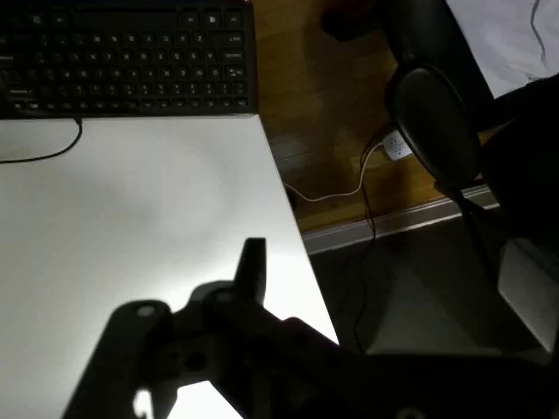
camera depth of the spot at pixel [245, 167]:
24.4 in
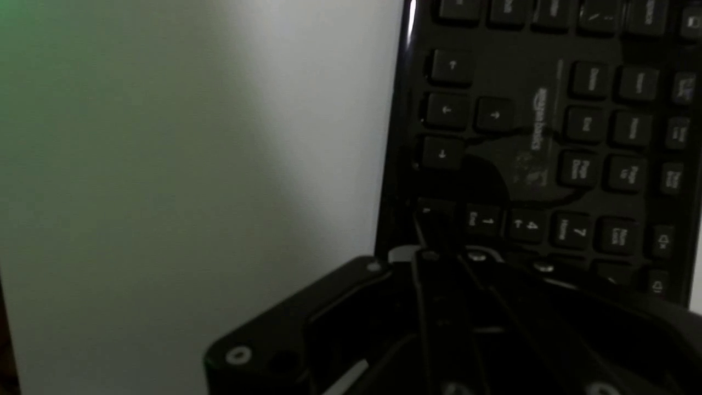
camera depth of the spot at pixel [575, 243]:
6.8 in
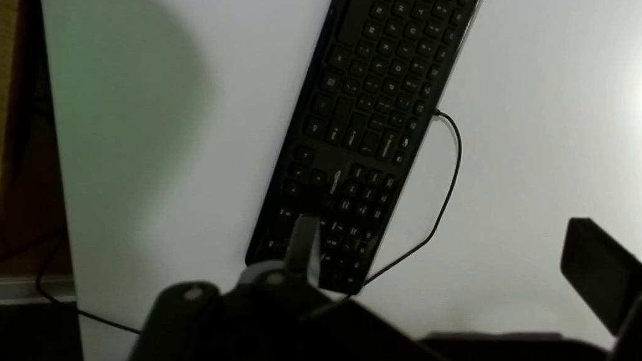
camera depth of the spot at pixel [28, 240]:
52.5 in
